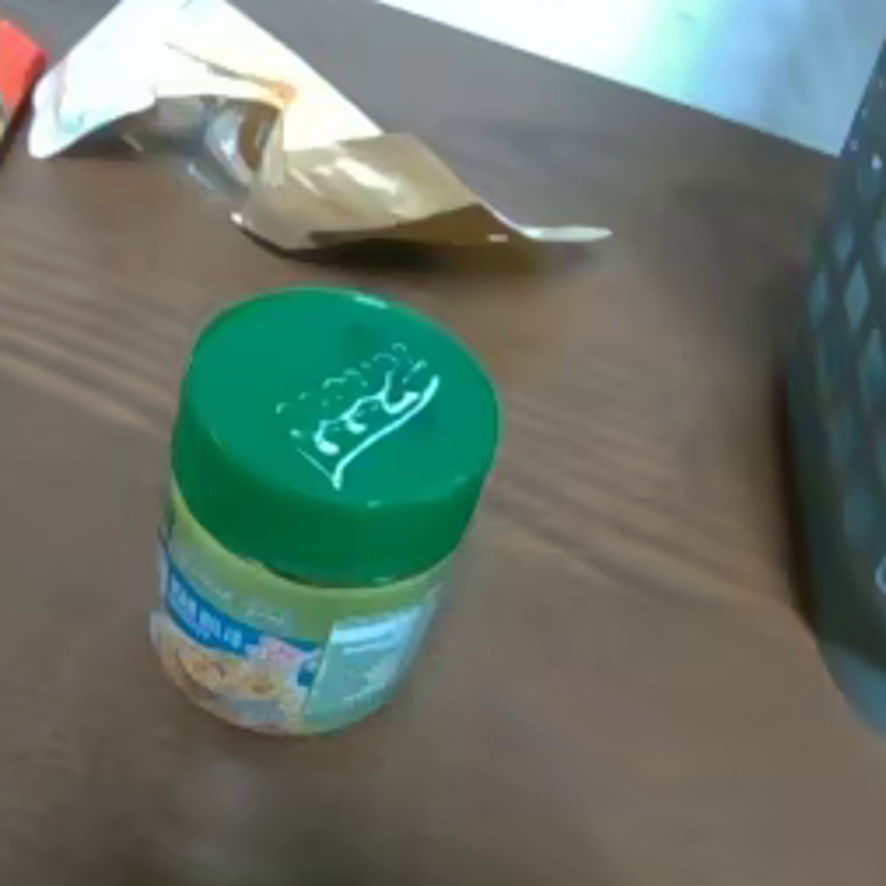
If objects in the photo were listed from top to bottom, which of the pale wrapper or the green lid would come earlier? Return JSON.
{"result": "the pale wrapper"}

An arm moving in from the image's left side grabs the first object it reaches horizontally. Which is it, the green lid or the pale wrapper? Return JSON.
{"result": "the pale wrapper"}

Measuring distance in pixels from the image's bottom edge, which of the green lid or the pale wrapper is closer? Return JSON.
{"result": "the green lid"}

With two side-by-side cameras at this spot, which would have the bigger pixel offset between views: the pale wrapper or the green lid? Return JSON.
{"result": "the green lid"}

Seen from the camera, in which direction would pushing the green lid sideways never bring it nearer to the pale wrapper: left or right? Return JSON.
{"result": "right"}

